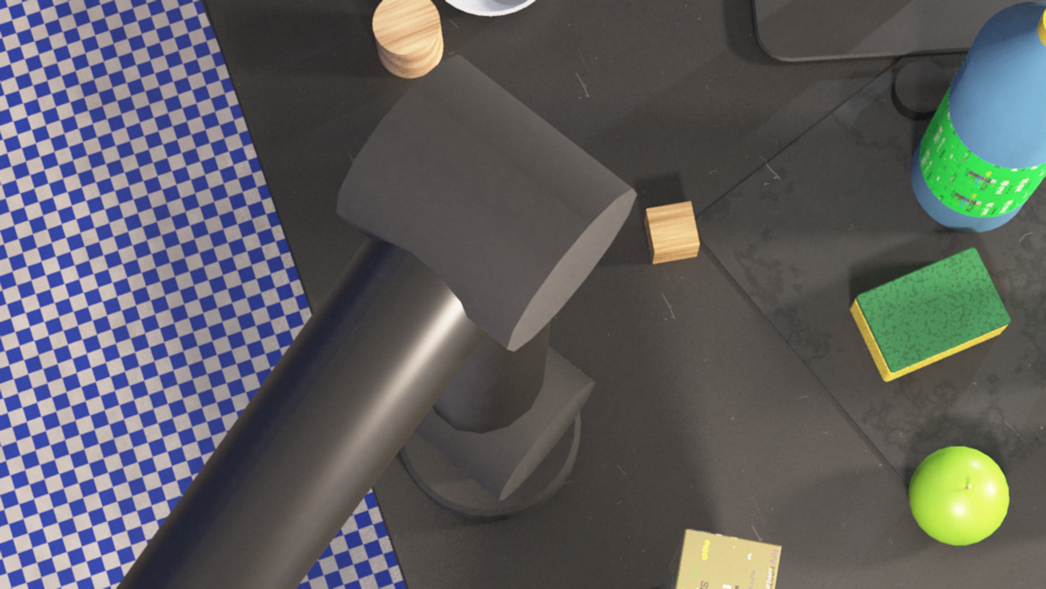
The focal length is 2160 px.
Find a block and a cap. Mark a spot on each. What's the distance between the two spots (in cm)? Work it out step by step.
Block: at (672, 232), depth ~ 155.5 cm
Cap: at (919, 90), depth ~ 159.1 cm
Offset across the image ~ 21.3 cm
Depth offset = 159.1 - 155.5 = 3.6 cm
Straight-line distance = sqrt(offset across the image**2 + depth offset**2) = sqrt(21.3**2 + 3.6**2) = 21.6 cm
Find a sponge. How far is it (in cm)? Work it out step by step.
Location: (929, 314)
Edges: (865, 341), (994, 286)
Size in pixels = sqrt((994 - 865)**2 + (341 - 286)**2) = 140 px
True size ~ 9.9 cm
Depth = focal length * true size / size in pixels = 2160 * 9.9 / 140 = 152.7 cm
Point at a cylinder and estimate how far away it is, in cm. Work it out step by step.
Location: (408, 36)
Edges: (375, 39), (441, 39)
Size in pixels = 441 - 375 = 66 px
True size ~ 4.8 cm
Depth = focal length * true size / size in pixels = 2160 * 4.8 / 66 = 157.1 cm
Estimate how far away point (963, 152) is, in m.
1.45
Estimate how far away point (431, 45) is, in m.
1.58
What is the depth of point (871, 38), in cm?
161.2
